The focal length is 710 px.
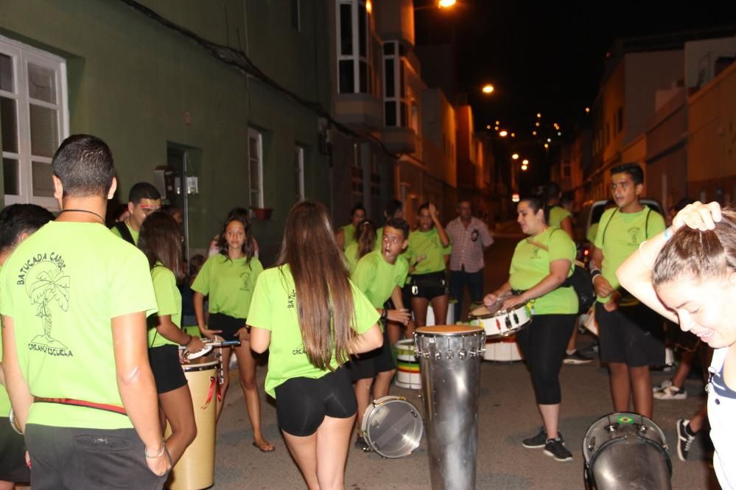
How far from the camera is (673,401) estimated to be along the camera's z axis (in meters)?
7.39

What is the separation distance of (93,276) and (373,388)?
4191 mm

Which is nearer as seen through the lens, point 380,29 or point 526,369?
point 526,369

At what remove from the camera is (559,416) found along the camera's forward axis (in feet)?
22.9

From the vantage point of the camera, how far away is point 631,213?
578 centimetres

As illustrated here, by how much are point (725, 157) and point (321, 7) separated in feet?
31.2

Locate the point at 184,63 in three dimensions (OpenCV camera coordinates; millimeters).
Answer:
(-2558, -2527, 9914)

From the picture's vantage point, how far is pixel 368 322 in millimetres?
3971

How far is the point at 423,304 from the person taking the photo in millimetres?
9719

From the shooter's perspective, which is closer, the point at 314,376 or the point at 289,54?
the point at 314,376

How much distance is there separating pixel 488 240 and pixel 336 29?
334 inches

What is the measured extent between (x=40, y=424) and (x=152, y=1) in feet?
24.4

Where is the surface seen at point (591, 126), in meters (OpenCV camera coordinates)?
(16.77, -8.88, 53.24)

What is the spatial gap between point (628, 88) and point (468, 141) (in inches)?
784

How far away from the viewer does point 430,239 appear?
10.2m

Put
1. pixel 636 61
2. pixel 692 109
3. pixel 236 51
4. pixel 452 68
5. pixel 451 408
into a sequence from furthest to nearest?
pixel 452 68 → pixel 636 61 → pixel 692 109 → pixel 236 51 → pixel 451 408

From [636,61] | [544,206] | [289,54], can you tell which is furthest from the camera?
[636,61]

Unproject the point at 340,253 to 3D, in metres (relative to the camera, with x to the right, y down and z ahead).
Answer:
(-0.15, 0.05, 4.00)

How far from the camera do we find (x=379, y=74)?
23075mm

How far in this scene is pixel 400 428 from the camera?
5.90 m

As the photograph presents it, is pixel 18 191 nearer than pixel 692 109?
Yes

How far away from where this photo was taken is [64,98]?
7.52 metres

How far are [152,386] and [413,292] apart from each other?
22.7ft
